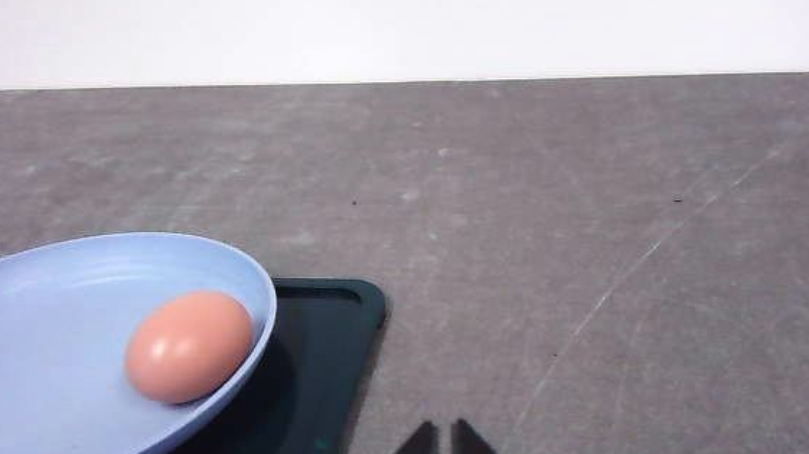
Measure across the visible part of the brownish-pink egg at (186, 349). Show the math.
Real size ≈ 5.6 cm
Edges: (142, 394), (236, 300)
Apparent size = √((236 - 142)² + (394 - 300)²) = 133 px
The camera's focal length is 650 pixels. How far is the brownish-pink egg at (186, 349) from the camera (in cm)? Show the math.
Distance = focal length · real size / apparent size = 650 · 5.6 / 133 = 27.4 cm
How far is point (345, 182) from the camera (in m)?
0.504
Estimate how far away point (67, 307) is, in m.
0.357
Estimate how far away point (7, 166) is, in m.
0.563
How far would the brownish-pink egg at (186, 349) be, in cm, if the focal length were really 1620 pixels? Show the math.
Distance = focal length · real size / apparent size = 1620 · 5.6 / 133 = 68.2 cm
